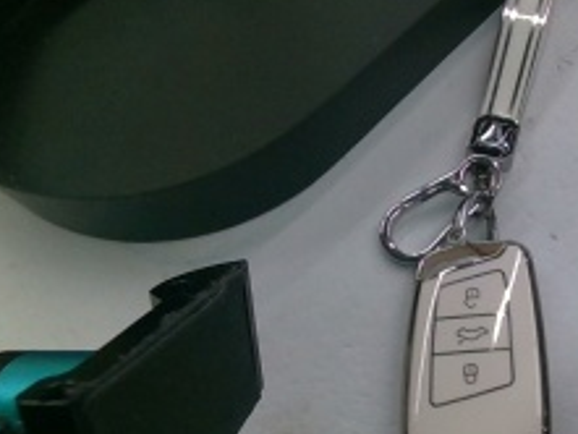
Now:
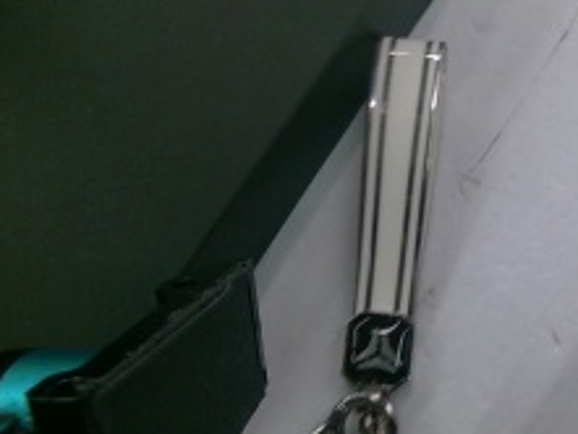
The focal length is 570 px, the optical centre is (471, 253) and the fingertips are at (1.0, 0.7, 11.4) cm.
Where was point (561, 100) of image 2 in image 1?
out of view
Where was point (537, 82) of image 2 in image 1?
out of view
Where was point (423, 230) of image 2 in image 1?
[531, 81]
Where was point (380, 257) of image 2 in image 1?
[501, 87]
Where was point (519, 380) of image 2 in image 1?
out of view
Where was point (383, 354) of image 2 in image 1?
[497, 138]
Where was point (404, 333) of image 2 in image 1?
[512, 130]
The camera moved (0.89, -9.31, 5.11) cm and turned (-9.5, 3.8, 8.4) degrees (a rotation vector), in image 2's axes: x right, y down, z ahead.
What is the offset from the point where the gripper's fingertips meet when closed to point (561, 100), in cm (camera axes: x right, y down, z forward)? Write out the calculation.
Same point in image 1: out of view, so can't triangulate
Depth by eye ≈ 16.1 cm
Right of the camera = (x - centre x) · depth / focal length = (561 - 471) · 16.1 / 570 = 2.5 cm
Down from the camera = (y - centre y) · depth / focal length = (100 - 253) · 16.1 / 570 = -4.3 cm
Offset = (right, down, depth) - fingertips = (2.5, -4.3, 16.1) - (1.0, 0.7, 11.4) = (1.5, -5.0, 4.7) cm
Between the fingers? no
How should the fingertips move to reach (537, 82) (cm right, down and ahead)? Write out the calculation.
Same point in image 1: out of view, so can't triangulate
Depth by eye ≈ 16.3 cm
Right of the camera = (x - centre x) · depth / focal length = (537 - 471) · 16.3 / 570 = 1.9 cm
Down from the camera = (y - centre y) · depth / focal length = (82 - 253) · 16.3 / 570 = -4.9 cm
Offset = (right, down, depth) - fingertips = (1.9, -4.9, 16.3) - (1.0, 0.7, 11.4) = (0.9, -5.6, 4.9) cm
Between the fingers? no
